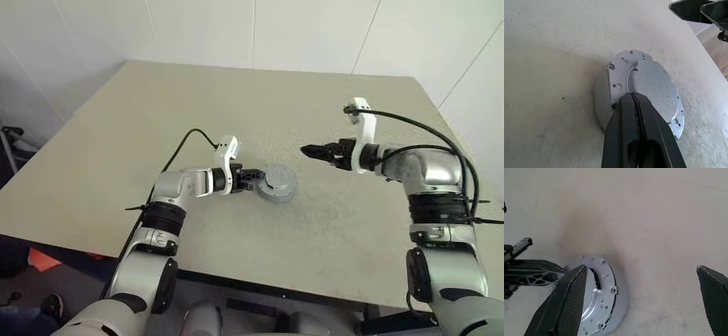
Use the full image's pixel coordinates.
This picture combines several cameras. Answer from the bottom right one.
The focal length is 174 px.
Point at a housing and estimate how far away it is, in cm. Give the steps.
Location: (599, 298)
Endpoints: (592, 254), (605, 334)
Apparent size = √((605 − 592)² + (334 − 254)²) = 81 px
Actual size ≈ 8.2 cm
Distance from the camera = focal length × actual size / apparent size = 174 × 8.2 / 81 = 17.6 cm
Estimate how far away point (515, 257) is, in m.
0.197
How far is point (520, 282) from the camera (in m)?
0.188
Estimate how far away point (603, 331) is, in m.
0.161
